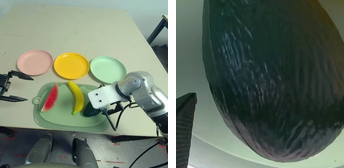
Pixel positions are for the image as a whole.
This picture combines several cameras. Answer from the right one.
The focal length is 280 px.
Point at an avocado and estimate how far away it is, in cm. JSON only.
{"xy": [276, 44], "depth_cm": 9.7}
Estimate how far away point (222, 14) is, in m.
0.10
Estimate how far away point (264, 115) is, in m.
0.10
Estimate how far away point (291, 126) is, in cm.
10.1
